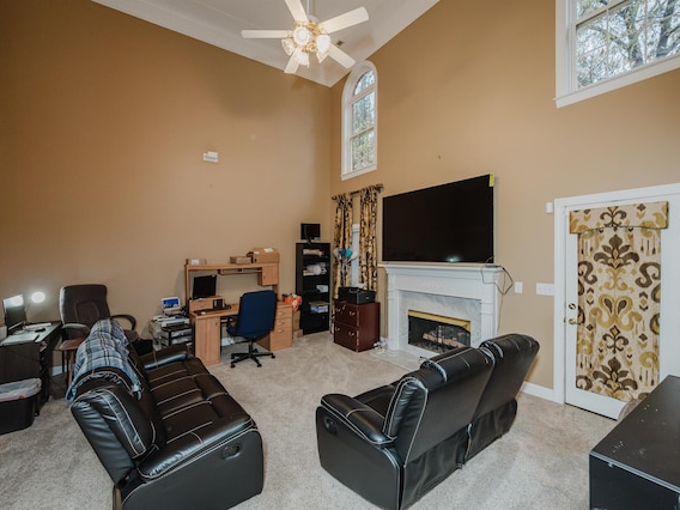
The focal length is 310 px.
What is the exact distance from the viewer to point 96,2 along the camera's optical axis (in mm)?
4311

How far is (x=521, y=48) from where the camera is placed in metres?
3.53

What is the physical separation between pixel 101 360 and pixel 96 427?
1.46 feet

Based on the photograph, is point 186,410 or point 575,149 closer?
point 186,410

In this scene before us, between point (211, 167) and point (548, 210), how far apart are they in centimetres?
492

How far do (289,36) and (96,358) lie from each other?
3.46m

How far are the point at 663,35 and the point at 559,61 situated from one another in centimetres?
76

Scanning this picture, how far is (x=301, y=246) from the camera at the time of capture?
234 inches

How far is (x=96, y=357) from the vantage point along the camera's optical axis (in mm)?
1823

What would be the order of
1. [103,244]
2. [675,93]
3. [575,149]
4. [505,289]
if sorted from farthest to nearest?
[103,244] > [505,289] > [575,149] > [675,93]

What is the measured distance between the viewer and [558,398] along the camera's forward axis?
3.25 m

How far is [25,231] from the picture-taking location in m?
3.90

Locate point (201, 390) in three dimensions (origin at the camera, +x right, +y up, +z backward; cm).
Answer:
(-114, -111, -255)

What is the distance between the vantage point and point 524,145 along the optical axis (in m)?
3.52

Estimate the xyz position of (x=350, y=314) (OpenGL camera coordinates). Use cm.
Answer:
(17, -98, -517)

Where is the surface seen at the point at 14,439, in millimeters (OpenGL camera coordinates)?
(-2777, -1579, -2653)

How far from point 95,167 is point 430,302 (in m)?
5.17

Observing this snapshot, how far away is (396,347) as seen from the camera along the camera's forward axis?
502 cm

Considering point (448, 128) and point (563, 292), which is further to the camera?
point (448, 128)

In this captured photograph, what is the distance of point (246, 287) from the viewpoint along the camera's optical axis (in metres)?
5.56

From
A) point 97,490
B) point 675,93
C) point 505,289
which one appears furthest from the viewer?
point 505,289

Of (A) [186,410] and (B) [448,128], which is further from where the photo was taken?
(B) [448,128]

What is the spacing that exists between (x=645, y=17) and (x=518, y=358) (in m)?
3.34
